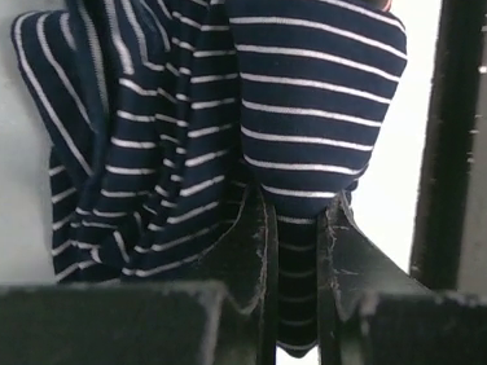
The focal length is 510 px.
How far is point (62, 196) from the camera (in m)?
0.127
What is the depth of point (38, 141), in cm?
12.6
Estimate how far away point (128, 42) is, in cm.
11.6
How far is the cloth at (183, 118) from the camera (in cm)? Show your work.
Physical size: about 8.5 cm
Endpoints: (20, 66), (359, 175)
Apparent size = sqrt((359 - 20)^2 + (175 - 66)^2) = 356 px
Distance = focal length * physical size / apparent size = 510 * 8.5 / 356 = 12.2 cm
